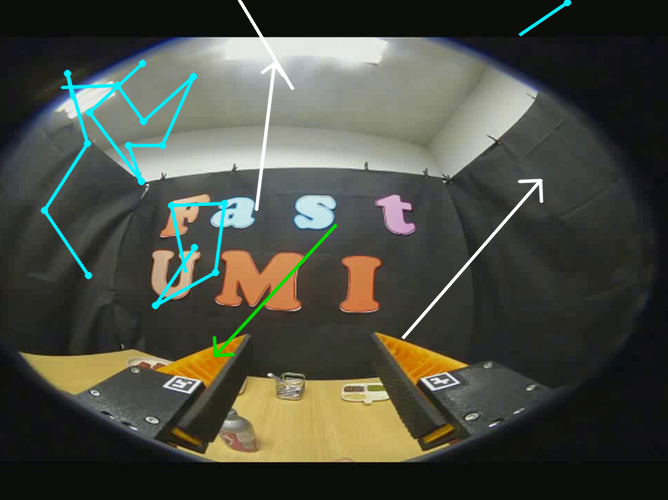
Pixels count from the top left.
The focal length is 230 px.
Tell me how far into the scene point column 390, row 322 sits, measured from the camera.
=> 39.6 in.
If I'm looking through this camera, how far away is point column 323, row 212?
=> 46.2 in.
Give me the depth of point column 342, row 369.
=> 35.4 in.
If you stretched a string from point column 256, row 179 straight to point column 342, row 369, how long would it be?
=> 48.9 in.
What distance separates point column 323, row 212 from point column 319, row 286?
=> 17.4 in.
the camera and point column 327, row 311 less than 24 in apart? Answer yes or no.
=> No.
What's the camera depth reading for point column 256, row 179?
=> 47.9 in.
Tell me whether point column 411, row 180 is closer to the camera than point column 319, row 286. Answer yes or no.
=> No.
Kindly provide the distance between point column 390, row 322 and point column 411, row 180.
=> 38.3 in.
